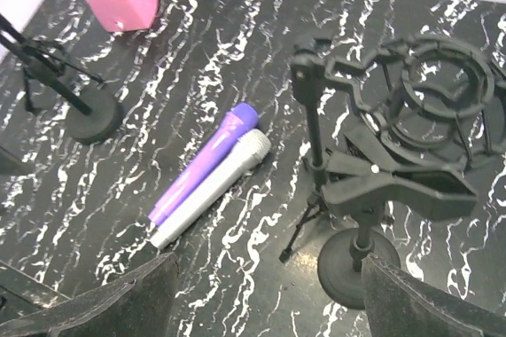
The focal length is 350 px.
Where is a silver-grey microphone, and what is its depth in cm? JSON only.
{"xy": [248, 152], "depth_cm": 51.6}
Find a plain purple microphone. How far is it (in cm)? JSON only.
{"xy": [238, 121], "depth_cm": 53.4}
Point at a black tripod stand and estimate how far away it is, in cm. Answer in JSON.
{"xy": [95, 115], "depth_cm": 63.2}
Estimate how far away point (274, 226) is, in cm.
51.6
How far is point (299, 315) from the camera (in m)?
0.470
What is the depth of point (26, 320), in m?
0.078
